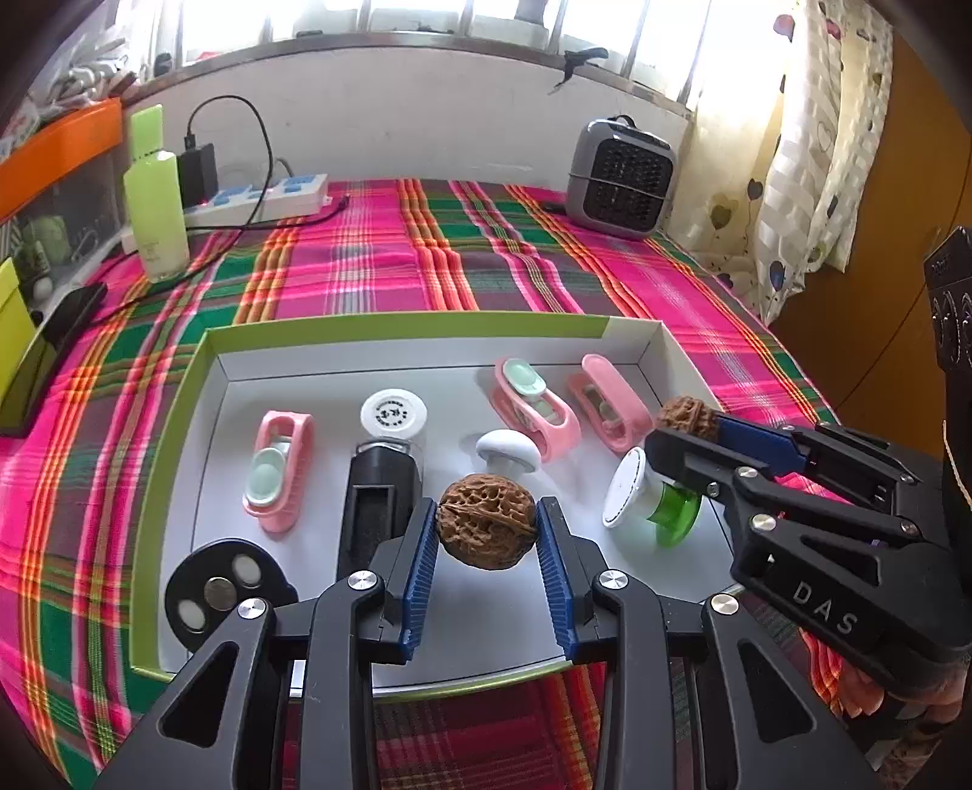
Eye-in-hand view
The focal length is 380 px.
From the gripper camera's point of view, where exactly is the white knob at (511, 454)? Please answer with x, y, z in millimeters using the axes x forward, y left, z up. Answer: (141, -10, -15)
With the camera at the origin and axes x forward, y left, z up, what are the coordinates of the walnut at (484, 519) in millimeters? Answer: (104, 0, -30)
